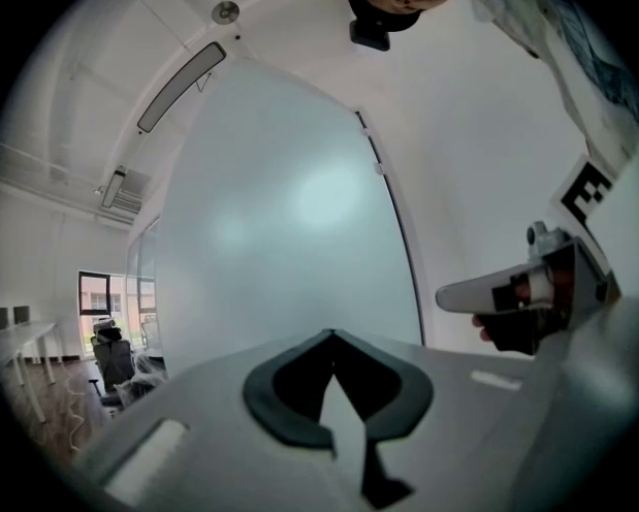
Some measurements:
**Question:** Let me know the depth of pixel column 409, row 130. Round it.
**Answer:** around 0.65m

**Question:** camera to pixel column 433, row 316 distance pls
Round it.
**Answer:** around 0.56m

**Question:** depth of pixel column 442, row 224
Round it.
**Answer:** around 0.57m

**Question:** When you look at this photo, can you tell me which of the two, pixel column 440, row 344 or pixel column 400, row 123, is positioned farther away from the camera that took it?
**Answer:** pixel column 400, row 123

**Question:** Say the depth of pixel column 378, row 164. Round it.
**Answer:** around 0.71m

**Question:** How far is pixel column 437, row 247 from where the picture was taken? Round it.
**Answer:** around 0.58m

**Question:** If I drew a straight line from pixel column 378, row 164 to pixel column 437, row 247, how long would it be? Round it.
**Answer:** around 0.50m

